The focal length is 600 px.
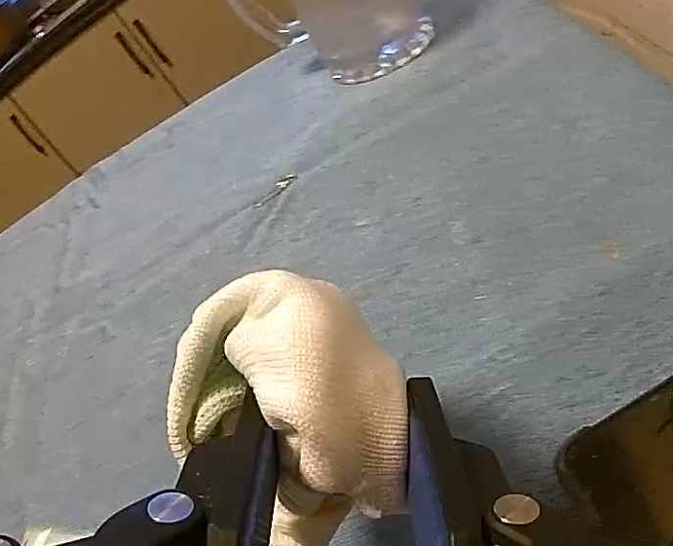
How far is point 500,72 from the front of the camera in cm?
30.5

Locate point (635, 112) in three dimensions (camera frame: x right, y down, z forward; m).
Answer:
(0.133, -0.070, 0.236)

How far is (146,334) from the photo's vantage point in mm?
304

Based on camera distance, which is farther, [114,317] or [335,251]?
[114,317]

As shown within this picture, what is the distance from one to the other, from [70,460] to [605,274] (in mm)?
252

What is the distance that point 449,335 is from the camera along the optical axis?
212mm

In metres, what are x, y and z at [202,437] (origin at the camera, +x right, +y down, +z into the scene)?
(-0.030, 0.038, 0.131)

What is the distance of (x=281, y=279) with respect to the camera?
0.117 m

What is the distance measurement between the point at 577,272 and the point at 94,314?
0.274 meters

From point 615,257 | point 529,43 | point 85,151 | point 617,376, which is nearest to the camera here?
point 617,376

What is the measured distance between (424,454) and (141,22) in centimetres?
140.2

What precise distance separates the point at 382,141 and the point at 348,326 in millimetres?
219

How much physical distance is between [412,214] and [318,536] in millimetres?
172

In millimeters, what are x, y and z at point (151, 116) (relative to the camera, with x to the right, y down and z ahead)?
(-467, -391, 1420)

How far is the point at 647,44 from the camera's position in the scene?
1.635 ft

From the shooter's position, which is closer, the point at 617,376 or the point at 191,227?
the point at 617,376

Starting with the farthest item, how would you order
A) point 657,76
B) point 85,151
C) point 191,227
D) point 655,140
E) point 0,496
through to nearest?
point 85,151
point 191,227
point 0,496
point 657,76
point 655,140

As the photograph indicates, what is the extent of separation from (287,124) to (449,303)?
8.20 inches

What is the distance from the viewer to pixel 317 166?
13.00 inches

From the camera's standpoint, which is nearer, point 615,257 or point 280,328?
point 280,328

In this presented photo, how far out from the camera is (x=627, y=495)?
0.136 meters

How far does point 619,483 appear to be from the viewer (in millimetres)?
139

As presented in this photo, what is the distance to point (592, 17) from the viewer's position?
0.590 meters
